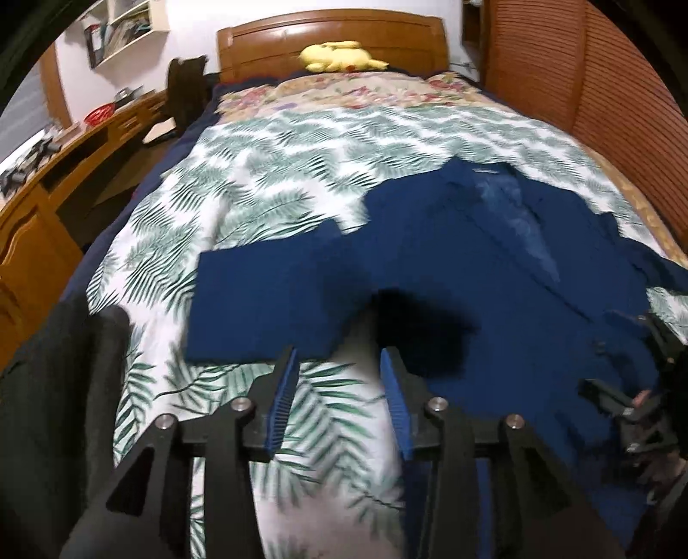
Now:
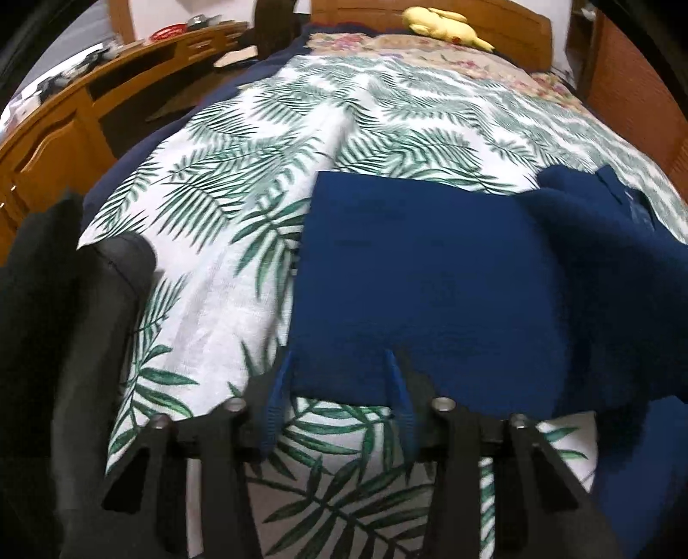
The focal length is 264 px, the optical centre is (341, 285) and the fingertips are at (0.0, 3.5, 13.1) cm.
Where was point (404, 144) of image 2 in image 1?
[262, 210]
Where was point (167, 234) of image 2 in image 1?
[133, 302]
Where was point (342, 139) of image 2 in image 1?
[220, 221]
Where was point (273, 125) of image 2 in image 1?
[184, 213]
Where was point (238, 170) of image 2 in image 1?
[165, 255]
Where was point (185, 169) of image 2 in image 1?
[135, 257]
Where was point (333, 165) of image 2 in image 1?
[213, 243]
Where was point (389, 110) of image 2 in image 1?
[262, 179]
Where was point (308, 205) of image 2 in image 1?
[197, 273]
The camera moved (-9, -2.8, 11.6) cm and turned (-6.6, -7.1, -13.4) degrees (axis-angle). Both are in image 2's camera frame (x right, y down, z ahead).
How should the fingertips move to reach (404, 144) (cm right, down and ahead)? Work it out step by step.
Match in image 1: (262, 210)
Lens distortion: too large to triangulate
Depth by eye ≈ 19.0 cm
Right of the camera ≈ 5.2 cm
Down from the camera ≈ -11.6 cm
From the fingertips = (right, down, depth) − fingertips = (5.2, -11.6, 19.0) − (0.0, 3.5, 13.1) = (5.2, -15.1, 5.9) cm
Would closing now pinch that exact spot? no
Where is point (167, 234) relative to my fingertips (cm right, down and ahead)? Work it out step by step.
Match in image 1: (133, 302)
Lens distortion: too large to triangulate
Depth by eye ≈ 14.4 cm
Right of the camera ≈ -11.4 cm
Down from the camera ≈ -3.4 cm
From the fingertips = (right, down, depth) − fingertips = (-11.4, -3.4, 14.4) − (0.0, 3.5, 13.1) = (-11.4, -6.9, 1.3) cm
Would closing now pinch that exact spot? no
